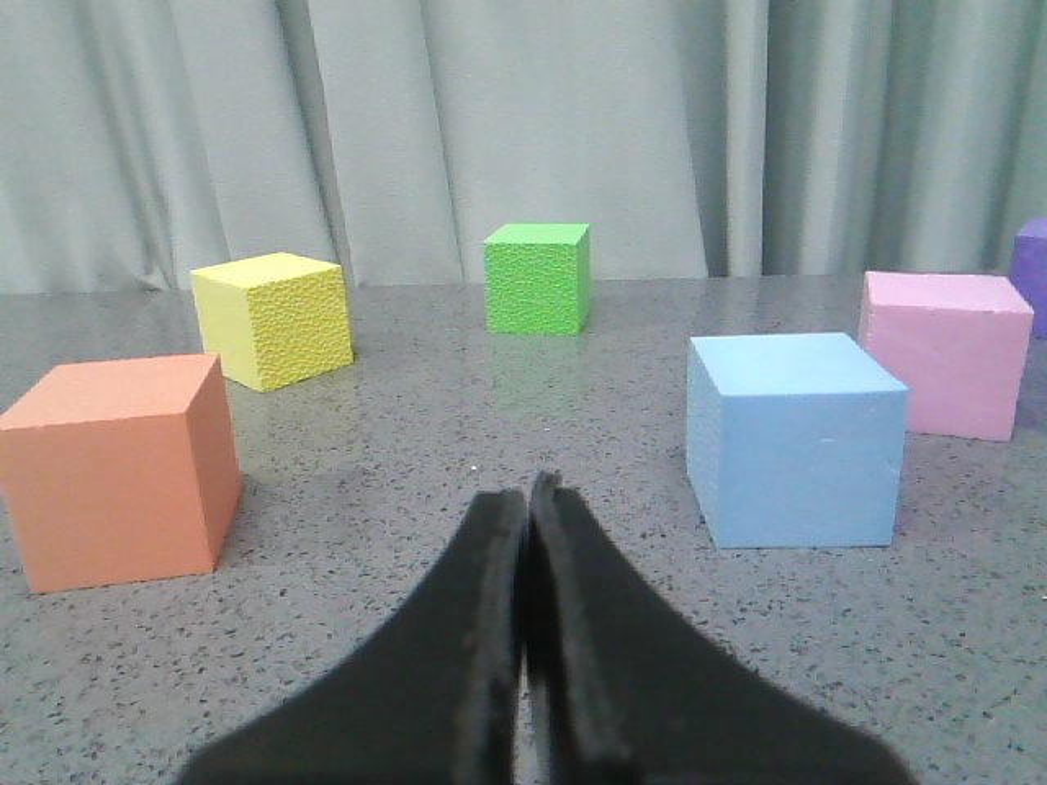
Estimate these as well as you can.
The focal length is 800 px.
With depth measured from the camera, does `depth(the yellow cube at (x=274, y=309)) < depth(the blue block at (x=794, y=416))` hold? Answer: No.
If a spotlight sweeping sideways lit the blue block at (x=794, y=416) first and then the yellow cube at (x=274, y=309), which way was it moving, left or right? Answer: Left.
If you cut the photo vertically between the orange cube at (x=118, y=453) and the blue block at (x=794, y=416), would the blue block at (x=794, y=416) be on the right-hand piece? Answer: Yes.
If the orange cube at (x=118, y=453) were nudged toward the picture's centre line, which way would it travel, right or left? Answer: Right.
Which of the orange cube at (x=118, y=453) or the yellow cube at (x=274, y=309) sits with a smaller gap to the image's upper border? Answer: The yellow cube.
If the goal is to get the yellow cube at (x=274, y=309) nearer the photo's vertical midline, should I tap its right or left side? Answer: Left.
